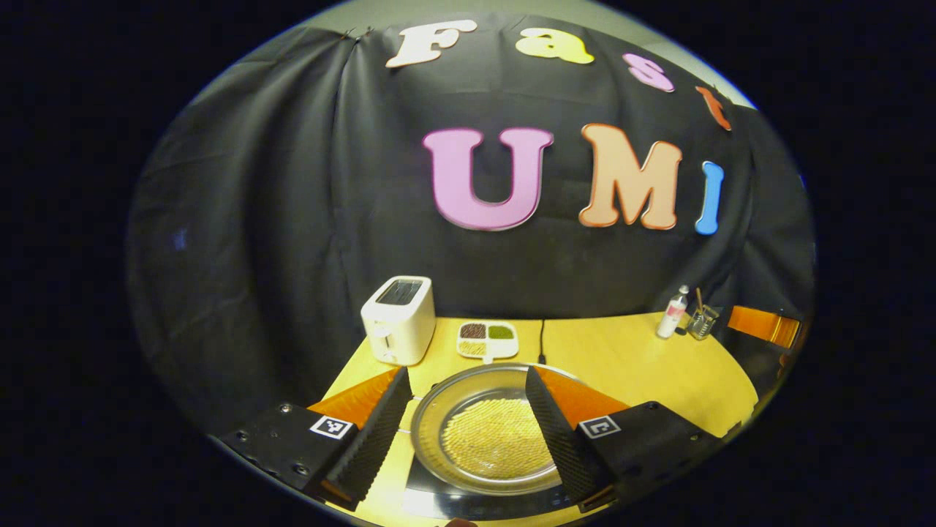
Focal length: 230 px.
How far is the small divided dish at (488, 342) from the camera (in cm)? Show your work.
Physical size ≈ 15.2 cm
Edges: (457, 341), (518, 343)
Size in the image = sqrt((518 - 457)^2 + (343 - 341)^2) = 61 px
Distance = focal length * physical size / size in the image = 230 * 15.2 / 61 = 57.3 cm
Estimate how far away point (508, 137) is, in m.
0.454
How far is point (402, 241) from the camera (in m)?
0.596
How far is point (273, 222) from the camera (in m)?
0.416
